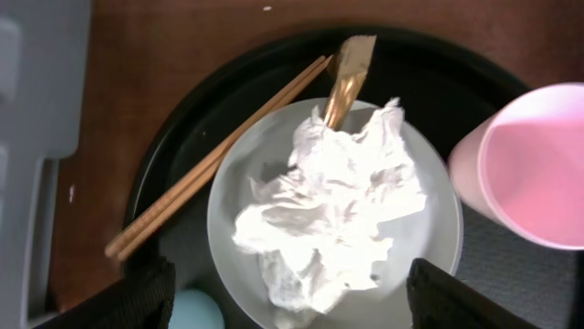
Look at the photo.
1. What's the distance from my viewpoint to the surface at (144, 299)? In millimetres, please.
Around 76 millimetres
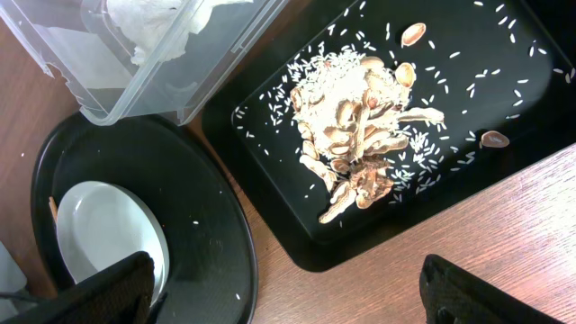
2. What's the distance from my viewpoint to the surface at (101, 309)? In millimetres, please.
Around 70 millimetres
